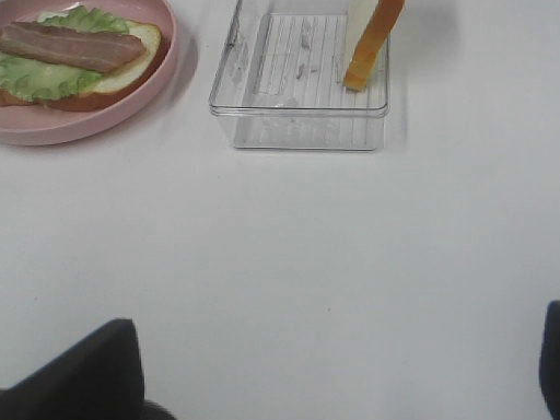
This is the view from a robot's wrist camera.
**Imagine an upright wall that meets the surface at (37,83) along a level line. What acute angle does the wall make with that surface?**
77°

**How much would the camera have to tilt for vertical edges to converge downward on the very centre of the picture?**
36°

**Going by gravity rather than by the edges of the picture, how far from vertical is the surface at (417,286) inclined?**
90°

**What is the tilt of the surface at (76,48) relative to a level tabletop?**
7°

